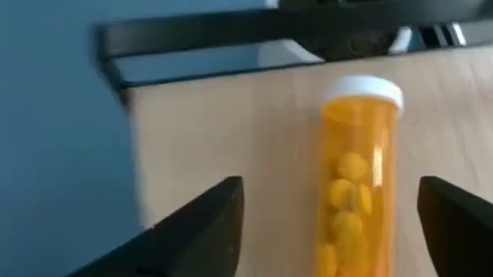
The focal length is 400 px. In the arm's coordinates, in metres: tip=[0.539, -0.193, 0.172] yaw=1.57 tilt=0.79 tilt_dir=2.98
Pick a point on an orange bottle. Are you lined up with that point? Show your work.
Orange bottle: at (352, 188)
Going straight down, the gripper lands at: (333, 205)
Error right in the picture ≈ 0.005 m
Error up in the picture ≈ 0.005 m
Picture right, in the arm's axes = (cos(yaw), sin(yaw)) = (cos(1.57), sin(1.57)) = (0.001, 1.000)
Picture up, in the arm's axes = (-sin(yaw), cos(yaw)) = (-1.000, 0.001)
Move = error right * picture right + error up * picture up = 0.005 * (0.001, 1.000) + 0.005 * (-1.000, 0.001) = (-0.005, 0.005) m
New position = tip + move = (0.539, -0.193) + (-0.005, 0.005) = (0.534, -0.188) m
Distance to move = sqrt((-0.005)^2 + 0.005^2) = 0.007 m
Lined up (within 0.02 m)? 0.007 < 0.02, so yes
